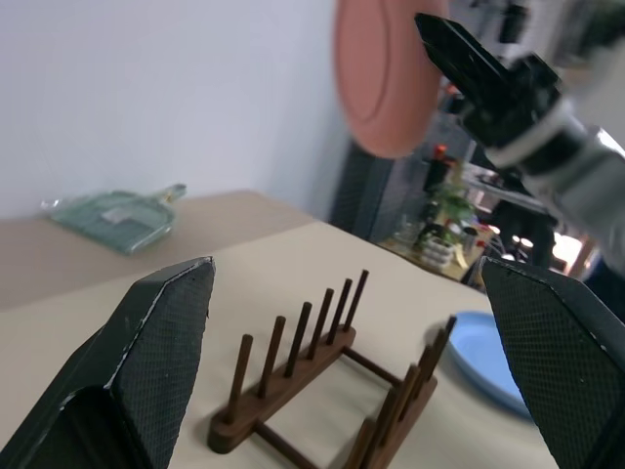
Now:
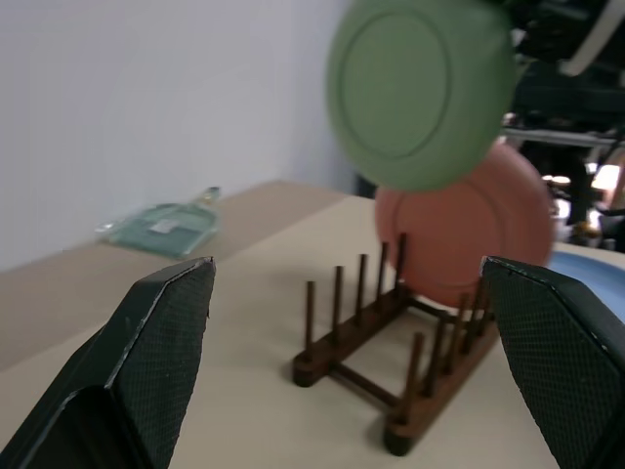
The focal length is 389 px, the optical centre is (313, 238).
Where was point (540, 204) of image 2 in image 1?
hidden
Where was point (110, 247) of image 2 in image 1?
[52, 226]
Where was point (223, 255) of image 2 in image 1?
[170, 259]
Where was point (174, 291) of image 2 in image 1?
on the gripper
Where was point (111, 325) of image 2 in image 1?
on the gripper
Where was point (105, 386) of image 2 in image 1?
on the gripper
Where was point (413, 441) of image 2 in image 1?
out of view
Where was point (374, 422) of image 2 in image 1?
out of view
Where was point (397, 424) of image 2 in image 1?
out of view
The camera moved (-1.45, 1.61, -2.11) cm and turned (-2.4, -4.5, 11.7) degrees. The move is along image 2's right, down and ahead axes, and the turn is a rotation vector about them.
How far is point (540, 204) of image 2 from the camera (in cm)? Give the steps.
Same point in image 1: hidden, so can't triangulate
Depth ≈ 32.9 cm
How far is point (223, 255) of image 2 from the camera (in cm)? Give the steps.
Same point in image 1: (170, 259)
Lens distortion: small
Corrected for the turn = (170, 259) rotated by (2.4, 4.5, -11.7) degrees = (209, 267)
Parallax in x = 209 - 223 = -14 px
Pixels from centre = 209 - 313 = -104 px
Depth = (focal length · move right - pixels from centre · move ahead) / parallax = (389 · (-1.45) - (-104) · (-2.11)) / (-14) = (-564.05 - 219.44) / (-14) = -783.49 / (-14) = 56.0 cm
